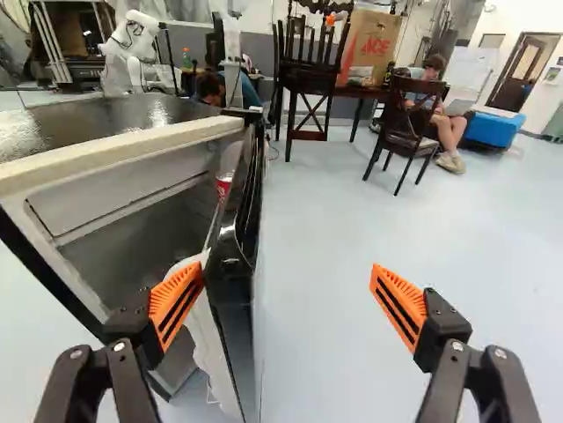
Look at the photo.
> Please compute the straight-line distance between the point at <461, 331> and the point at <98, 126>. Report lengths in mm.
Close to 542 millimetres.
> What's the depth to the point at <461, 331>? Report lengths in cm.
About 10.7 centimetres from the camera.
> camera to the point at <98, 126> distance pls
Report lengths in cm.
36.3 centimetres or so.
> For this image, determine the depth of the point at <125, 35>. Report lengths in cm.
About 174.8 centimetres from the camera.
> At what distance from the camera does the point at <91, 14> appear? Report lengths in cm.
About 326.1 centimetres.
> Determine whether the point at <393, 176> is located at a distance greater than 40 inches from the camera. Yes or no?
yes
